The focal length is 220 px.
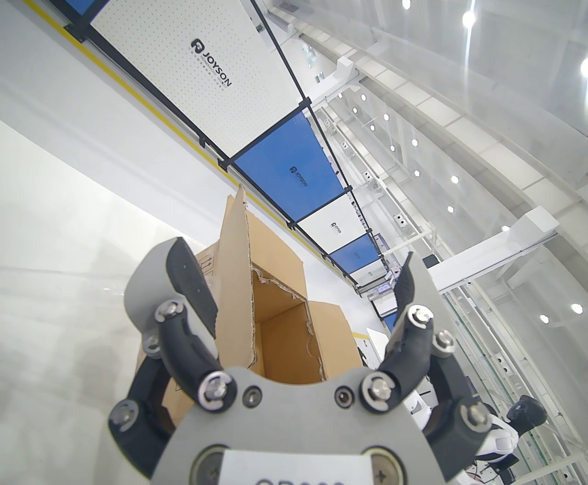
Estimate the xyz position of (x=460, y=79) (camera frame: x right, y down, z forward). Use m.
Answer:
(5.133, -5.207, 6.523)

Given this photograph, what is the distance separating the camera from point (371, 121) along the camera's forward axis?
9.834 metres

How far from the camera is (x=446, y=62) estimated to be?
662.9cm

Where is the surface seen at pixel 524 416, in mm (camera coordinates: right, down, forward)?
(1549, 1206, 1301)

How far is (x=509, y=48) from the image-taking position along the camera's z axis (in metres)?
4.850

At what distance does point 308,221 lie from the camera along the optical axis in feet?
11.225

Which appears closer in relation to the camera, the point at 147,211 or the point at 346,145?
the point at 147,211

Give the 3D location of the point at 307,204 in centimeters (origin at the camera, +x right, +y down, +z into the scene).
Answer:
(11.8, -55.3, 315.6)

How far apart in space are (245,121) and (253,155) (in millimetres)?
355

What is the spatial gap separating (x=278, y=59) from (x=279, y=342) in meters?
2.164

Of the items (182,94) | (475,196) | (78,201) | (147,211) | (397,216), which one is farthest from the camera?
(397,216)

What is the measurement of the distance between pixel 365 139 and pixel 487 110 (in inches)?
182.65

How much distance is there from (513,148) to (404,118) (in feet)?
13.244

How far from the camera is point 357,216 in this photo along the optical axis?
144.08 inches

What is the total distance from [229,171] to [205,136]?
466 mm

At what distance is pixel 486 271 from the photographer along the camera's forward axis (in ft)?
19.413

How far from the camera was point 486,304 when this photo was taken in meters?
8.091

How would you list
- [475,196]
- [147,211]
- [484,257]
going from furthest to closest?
[475,196]
[484,257]
[147,211]

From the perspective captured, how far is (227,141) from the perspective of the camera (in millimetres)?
2160

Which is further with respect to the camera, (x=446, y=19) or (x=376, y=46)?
(x=376, y=46)

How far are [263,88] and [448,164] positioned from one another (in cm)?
809.6

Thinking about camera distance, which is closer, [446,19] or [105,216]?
[105,216]

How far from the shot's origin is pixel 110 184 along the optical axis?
1.067 m
